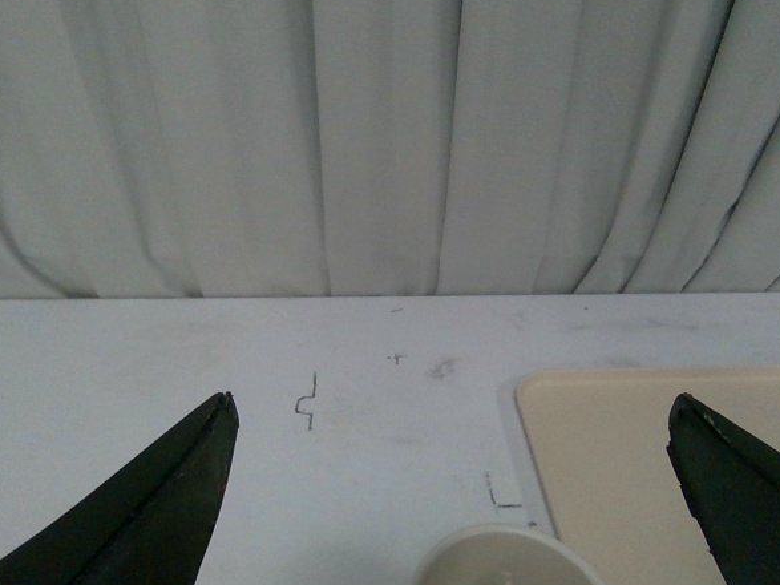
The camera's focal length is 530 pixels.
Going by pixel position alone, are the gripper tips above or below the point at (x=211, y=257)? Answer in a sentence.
In the frame, the gripper tips are below the point at (x=211, y=257).
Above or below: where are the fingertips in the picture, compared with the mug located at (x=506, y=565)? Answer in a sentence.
In the picture, the fingertips are above the mug located at (x=506, y=565).
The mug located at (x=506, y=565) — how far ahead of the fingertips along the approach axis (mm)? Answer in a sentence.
The forward distance from the fingertips along the gripper's axis to the mug located at (x=506, y=565) is 84 mm.
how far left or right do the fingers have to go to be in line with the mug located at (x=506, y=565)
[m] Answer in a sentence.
The side-to-side move that centers the gripper on the mug located at (x=506, y=565) is 0.049 m right.
